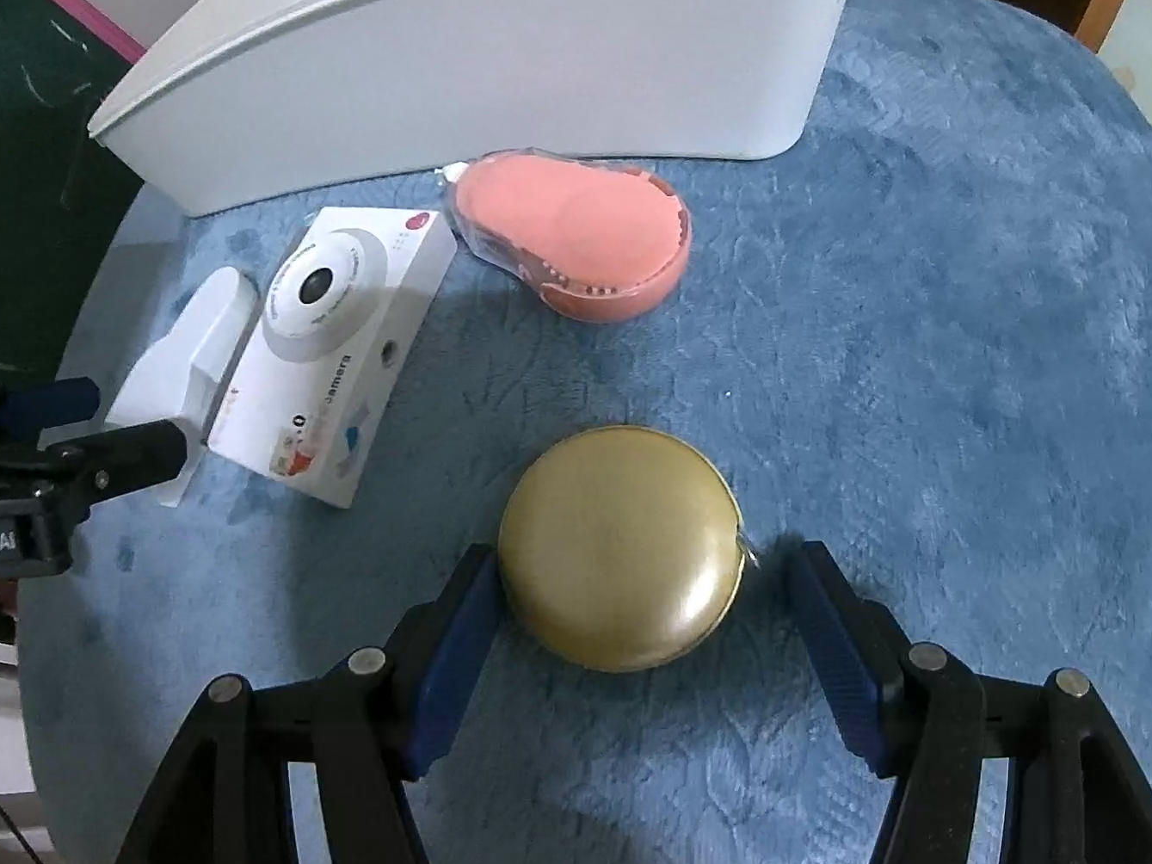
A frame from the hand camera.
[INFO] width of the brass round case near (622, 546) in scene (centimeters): 5
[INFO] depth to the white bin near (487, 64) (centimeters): 12
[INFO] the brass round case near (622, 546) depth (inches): 4
